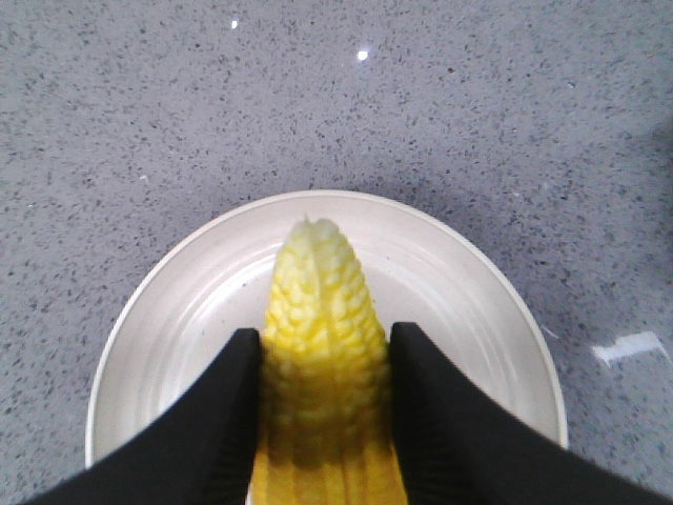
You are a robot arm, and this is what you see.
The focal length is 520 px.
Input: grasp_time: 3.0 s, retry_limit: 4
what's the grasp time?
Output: The grasp time is 3.0 s.
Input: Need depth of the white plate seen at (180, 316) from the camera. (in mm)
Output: About 241 mm
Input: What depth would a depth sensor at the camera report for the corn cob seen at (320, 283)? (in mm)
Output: About 107 mm
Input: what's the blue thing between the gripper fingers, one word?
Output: Corn (it's yellow, not blue)
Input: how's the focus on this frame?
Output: A bit soft overall
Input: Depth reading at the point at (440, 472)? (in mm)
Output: About 64 mm
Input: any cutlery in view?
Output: No, none visible
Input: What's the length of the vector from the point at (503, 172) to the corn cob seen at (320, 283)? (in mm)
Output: About 191 mm
